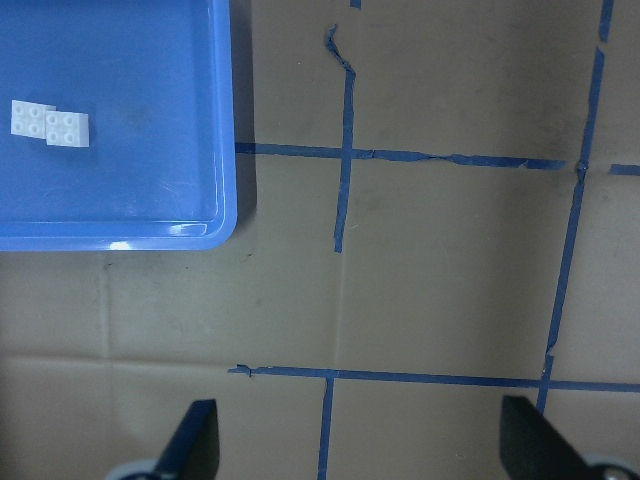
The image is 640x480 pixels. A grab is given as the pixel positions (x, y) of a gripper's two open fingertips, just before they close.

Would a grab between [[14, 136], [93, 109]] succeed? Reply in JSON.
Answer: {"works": true}

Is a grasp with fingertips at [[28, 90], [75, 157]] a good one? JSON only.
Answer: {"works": true}

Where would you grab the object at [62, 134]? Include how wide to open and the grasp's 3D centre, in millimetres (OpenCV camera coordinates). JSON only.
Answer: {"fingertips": [[51, 153], [59, 96]], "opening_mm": 56, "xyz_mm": [-262, -113, 455]}

